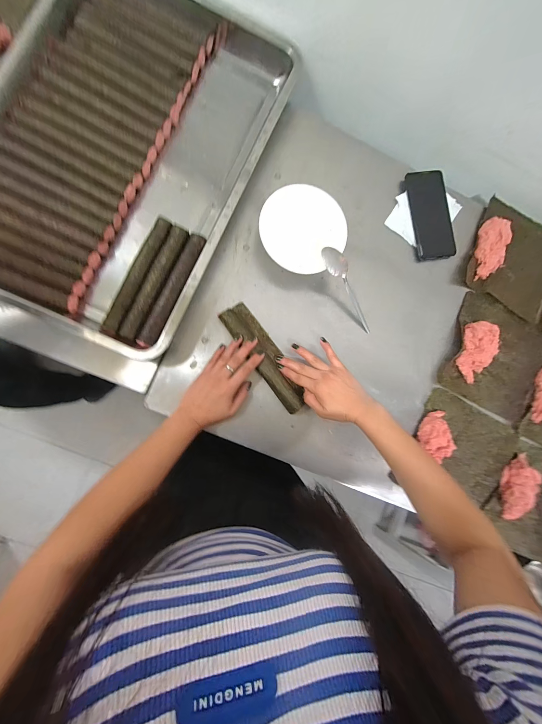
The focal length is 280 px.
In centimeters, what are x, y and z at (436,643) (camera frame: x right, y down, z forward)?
(10.1, 17.1, 16.9)

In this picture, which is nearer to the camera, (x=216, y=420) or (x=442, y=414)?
(x=216, y=420)

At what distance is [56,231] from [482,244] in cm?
73.5

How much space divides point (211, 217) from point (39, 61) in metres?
0.335

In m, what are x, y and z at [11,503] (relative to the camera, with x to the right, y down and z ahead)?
(-0.998, 0.543, 1.067)

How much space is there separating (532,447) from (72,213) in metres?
0.897

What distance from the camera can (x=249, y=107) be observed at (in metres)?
0.501

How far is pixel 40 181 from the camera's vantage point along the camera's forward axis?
41.8 cm

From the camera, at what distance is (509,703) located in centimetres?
15.1

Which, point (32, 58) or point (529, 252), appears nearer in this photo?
point (32, 58)

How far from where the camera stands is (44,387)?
0.877 m

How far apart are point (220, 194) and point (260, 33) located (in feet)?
0.908

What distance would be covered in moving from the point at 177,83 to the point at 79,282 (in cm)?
36.7

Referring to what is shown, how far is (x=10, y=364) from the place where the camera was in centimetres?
76.2

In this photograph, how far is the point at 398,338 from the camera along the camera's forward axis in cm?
52.2

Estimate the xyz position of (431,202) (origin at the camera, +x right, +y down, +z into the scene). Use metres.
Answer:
(0.307, -0.305, 0.533)

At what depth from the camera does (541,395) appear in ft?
1.725

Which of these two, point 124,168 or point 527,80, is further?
point 527,80

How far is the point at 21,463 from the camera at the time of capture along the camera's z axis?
1067 mm

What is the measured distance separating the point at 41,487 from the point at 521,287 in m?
1.634

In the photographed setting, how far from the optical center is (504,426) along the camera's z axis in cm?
52.0
